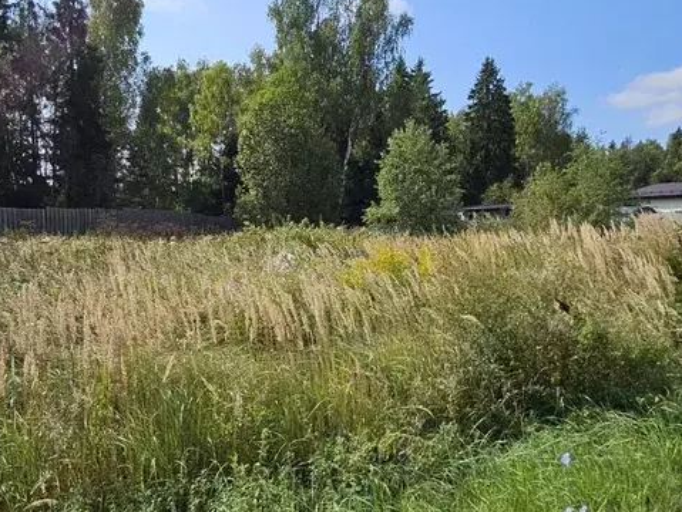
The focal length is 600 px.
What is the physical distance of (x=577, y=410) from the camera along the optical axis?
4.12 m

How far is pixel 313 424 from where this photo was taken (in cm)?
362

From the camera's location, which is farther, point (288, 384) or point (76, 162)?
point (76, 162)

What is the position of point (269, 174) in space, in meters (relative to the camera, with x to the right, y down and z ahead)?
(-3.59, -4.04, 29.41)

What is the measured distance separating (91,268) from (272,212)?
849 inches

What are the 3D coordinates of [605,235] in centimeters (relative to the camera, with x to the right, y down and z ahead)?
(352, -27, 819)

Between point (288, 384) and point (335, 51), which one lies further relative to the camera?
point (335, 51)

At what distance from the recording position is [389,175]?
2619 cm

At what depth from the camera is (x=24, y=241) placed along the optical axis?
11529 mm

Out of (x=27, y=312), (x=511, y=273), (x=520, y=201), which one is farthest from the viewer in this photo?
(x=520, y=201)

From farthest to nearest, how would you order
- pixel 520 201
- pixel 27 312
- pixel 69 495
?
pixel 520 201, pixel 27 312, pixel 69 495

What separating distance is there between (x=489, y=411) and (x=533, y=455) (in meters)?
0.59

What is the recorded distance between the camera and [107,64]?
36.2 meters

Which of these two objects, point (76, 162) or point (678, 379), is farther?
point (76, 162)

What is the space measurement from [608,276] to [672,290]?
636mm

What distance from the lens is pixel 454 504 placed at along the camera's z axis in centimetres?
291

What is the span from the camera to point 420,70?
165 feet

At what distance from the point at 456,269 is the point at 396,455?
3.02 meters

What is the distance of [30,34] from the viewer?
3240 centimetres

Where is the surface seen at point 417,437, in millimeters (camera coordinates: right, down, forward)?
(455, 1097, 3613)

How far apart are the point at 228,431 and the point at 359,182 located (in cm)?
4152

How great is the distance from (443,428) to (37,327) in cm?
270

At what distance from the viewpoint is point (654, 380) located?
4.60 metres
